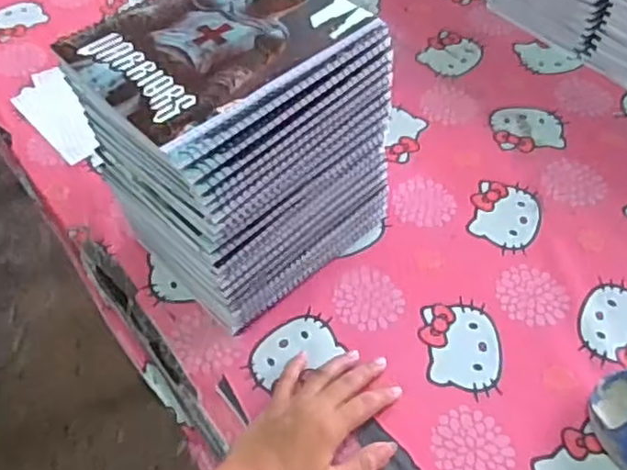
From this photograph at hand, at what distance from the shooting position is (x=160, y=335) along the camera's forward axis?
2.039 ft

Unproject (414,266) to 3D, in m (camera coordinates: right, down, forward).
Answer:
(0.098, 0.031, 0.653)

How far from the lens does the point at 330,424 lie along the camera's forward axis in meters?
0.517

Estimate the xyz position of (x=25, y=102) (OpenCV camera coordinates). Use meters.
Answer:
(-0.340, -0.158, 0.831)

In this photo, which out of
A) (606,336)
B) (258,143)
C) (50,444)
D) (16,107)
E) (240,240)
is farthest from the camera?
(50,444)

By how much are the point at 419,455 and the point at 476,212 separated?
10.30 inches

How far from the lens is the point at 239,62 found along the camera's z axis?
1.623 ft

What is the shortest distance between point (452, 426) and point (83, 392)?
1.165 meters

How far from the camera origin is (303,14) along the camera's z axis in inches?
20.66

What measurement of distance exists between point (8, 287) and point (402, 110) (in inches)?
50.96

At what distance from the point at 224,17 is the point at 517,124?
1.256 ft

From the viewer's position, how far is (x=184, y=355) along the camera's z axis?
0.608 meters

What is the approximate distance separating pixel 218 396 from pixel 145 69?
270mm

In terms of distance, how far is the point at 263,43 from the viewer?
0.506 meters

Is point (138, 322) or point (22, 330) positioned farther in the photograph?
point (22, 330)

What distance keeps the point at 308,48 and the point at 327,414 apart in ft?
0.905

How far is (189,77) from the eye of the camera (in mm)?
486

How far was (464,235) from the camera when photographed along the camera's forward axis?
673 millimetres

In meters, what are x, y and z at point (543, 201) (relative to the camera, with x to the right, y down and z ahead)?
(0.240, -0.035, 0.691)

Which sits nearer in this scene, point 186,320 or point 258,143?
point 258,143

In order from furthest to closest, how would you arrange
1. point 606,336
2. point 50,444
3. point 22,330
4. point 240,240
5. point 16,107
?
point 22,330
point 50,444
point 16,107
point 606,336
point 240,240

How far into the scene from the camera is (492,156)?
733 mm

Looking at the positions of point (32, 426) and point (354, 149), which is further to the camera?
point (32, 426)
